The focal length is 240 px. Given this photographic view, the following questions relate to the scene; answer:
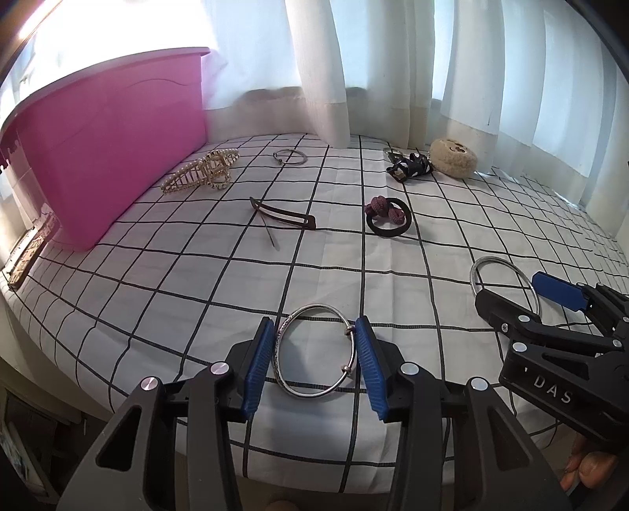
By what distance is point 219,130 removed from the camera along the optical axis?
364 mm

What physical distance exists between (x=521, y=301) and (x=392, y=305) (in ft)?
0.37

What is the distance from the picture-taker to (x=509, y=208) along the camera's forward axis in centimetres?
22.5

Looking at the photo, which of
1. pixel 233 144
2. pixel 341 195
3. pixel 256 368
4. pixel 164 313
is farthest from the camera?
pixel 233 144

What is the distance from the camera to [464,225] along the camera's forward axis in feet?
0.64

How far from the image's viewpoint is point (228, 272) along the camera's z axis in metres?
0.16

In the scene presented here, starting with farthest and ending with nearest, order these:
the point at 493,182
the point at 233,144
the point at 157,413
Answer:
the point at 233,144, the point at 493,182, the point at 157,413

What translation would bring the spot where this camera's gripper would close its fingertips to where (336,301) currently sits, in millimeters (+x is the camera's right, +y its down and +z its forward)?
(13, -12, 12)

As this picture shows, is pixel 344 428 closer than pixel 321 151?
Yes

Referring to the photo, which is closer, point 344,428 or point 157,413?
point 157,413

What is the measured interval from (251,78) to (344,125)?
202 millimetres

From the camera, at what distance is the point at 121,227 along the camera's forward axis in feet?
0.67

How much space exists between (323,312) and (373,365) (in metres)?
0.06

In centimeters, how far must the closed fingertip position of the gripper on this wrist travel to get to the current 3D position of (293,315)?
1.4

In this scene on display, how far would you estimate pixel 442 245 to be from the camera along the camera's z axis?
0.576 ft

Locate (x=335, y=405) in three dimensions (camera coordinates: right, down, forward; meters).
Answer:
(0.010, 0.067, 0.100)

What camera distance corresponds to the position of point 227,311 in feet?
0.45

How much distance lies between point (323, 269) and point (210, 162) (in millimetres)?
178

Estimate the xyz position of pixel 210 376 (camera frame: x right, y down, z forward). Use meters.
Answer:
(-0.034, 0.037, 0.067)

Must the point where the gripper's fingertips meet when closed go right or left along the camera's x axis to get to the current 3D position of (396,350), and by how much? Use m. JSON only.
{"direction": "right", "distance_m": 0.032}

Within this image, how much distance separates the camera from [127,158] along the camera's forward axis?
20.1 cm

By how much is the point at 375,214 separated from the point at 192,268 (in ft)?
0.49

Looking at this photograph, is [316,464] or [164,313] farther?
[164,313]

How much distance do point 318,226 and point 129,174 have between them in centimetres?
24.1

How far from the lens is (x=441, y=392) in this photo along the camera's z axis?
0.06 metres

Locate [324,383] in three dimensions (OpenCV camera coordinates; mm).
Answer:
(4, 59, 108)

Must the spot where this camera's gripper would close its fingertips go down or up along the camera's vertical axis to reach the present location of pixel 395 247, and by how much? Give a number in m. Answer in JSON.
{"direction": "up", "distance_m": 0.046}
